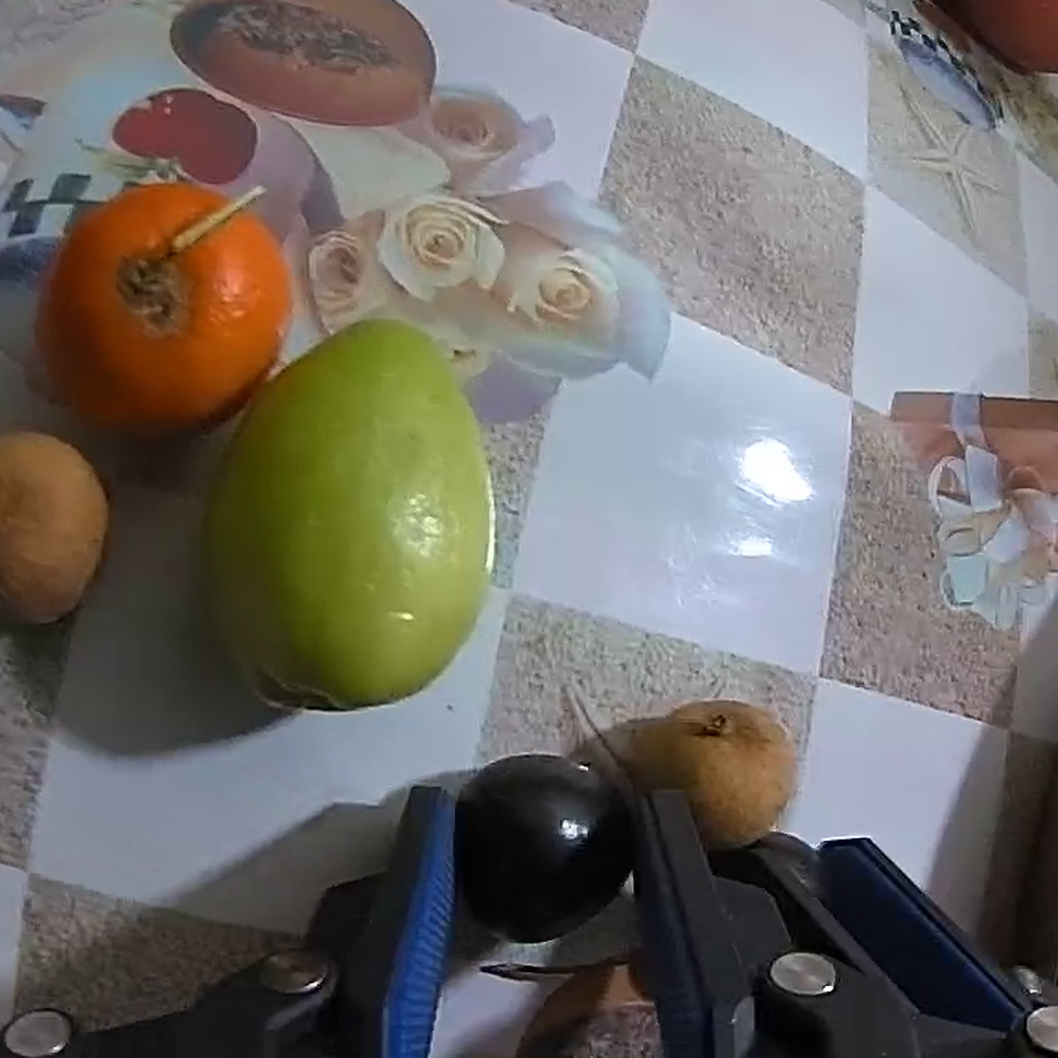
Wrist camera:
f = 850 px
Scanning this photo from bottom to top, which do you reach first, the brown longan at pixel (724,766) or the green mango at pixel (353,517)?
Answer: the brown longan
Scanning upward from the bottom edge of the image, which of the small dark plum at pixel (544,849) or the green mango at pixel (353,517) do you hit first?
Answer: the small dark plum
If this image were mirrored left-to-right, would the brown longan at pixel (724,766) then be to the left or right of the green mango at pixel (353,517)?
Answer: left
If the brown longan at pixel (724,766) were slid sideways to the farther side edge of the photo, which edge would it reach, right or left?
Answer: left
Which would survive longer if the image were gradually cropped from the left: the small dark plum at pixel (544,849) or the green mango at pixel (353,517)?
Answer: the small dark plum
